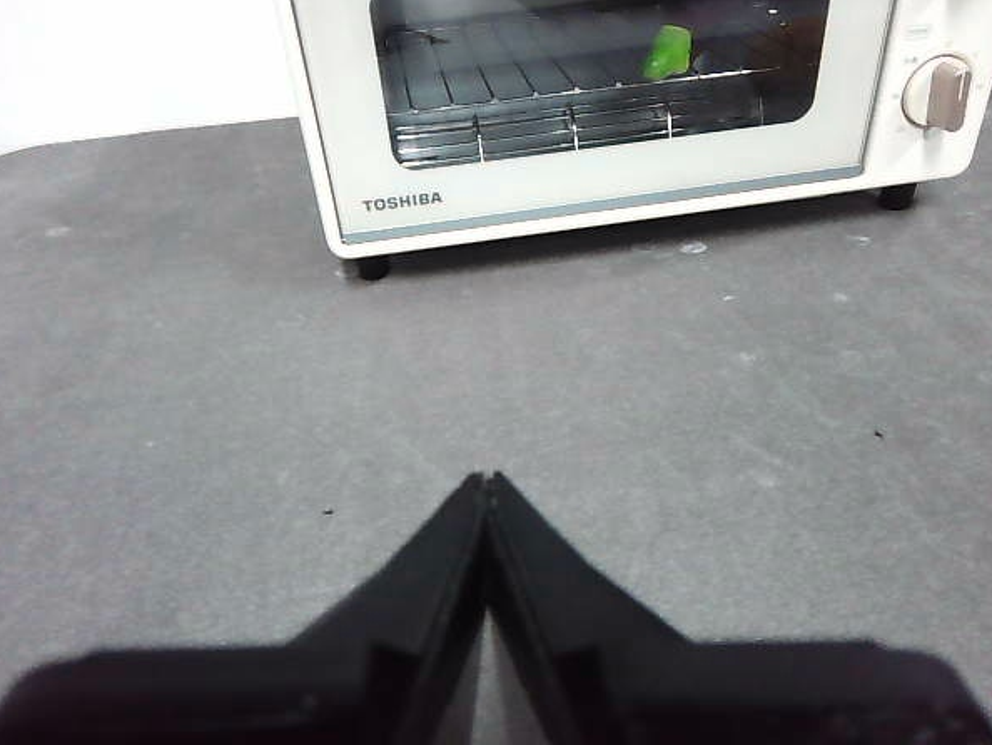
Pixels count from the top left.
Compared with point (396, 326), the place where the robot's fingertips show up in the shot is lower.
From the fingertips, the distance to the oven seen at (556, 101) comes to 12.0 inches.
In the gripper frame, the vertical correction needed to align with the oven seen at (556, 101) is 2.1 inches up.
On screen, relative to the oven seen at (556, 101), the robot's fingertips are lower.
